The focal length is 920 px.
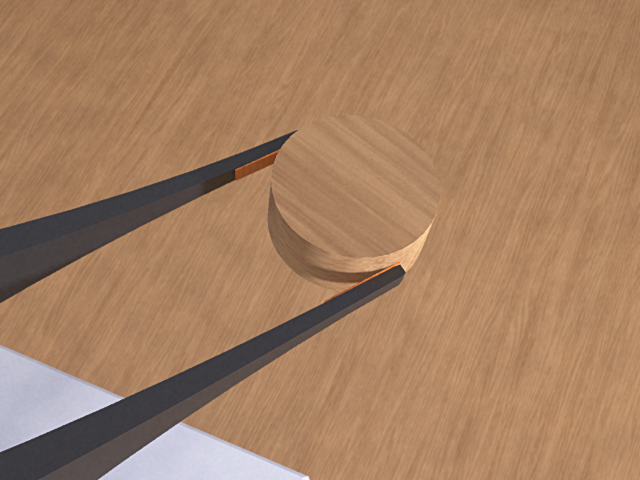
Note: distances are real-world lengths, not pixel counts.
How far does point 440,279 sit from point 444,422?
0.218 meters

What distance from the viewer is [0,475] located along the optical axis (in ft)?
0.662

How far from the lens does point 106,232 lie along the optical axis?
0.252 metres

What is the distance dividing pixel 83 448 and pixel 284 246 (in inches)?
3.13

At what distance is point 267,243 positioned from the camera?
1412 mm

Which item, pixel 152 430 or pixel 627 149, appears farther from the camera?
pixel 627 149

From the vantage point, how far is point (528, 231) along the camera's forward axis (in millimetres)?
1385

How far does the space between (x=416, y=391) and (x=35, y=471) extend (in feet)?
3.608

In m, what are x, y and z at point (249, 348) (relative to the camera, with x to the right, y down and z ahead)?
(-0.018, 0.028, 0.234)

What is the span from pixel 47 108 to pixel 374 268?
1434mm

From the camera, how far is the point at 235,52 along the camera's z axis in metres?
1.608

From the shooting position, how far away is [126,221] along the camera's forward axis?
253mm

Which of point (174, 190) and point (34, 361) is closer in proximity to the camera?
point (174, 190)

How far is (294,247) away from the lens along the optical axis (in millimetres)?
253

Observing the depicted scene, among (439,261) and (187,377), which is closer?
(187,377)

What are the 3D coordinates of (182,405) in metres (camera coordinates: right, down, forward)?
(-0.034, 0.041, 0.226)

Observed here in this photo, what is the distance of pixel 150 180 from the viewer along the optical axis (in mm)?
1488

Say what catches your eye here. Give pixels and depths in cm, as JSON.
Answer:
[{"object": "cylinder", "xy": [350, 200], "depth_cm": 25.3}]
